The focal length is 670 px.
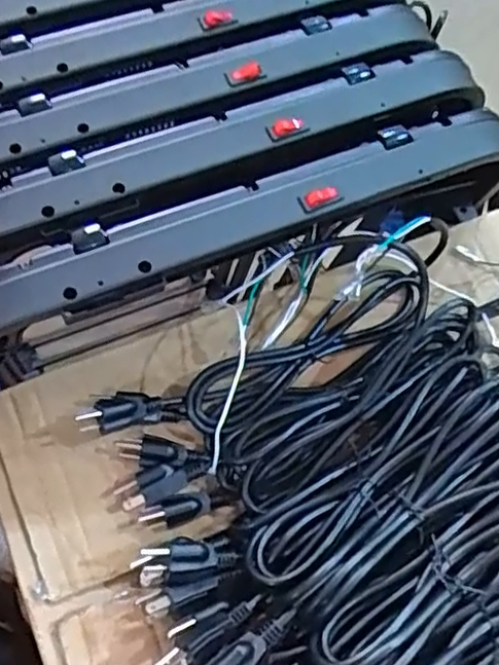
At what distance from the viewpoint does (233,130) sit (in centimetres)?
49.1

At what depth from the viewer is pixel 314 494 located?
49.4 centimetres

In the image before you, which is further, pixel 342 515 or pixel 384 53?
pixel 384 53

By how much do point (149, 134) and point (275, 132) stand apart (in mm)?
91

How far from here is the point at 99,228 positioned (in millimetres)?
438

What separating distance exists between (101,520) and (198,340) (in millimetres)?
163

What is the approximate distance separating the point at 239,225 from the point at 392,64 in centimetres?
19.5

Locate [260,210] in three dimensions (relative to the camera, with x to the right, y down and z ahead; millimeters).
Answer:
(8, -85, 462)

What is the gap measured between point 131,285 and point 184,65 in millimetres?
206

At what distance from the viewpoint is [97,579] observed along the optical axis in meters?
0.489

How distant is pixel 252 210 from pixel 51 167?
142 millimetres

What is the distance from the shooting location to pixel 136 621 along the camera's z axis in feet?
1.561

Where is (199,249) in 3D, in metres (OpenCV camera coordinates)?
(-0.034, -0.055, 0.442)

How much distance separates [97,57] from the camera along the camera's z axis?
51.3cm

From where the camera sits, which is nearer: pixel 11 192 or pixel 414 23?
pixel 11 192

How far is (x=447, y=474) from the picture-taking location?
1.579ft

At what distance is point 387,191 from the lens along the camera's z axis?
48.0 cm

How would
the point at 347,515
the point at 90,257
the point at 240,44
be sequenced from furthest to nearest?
the point at 240,44
the point at 347,515
the point at 90,257

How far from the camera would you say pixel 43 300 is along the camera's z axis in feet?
1.376

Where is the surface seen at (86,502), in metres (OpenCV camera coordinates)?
(-0.124, 0.130, 0.508)

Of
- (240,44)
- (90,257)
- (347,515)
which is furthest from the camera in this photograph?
(240,44)

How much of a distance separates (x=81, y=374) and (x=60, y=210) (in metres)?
0.146
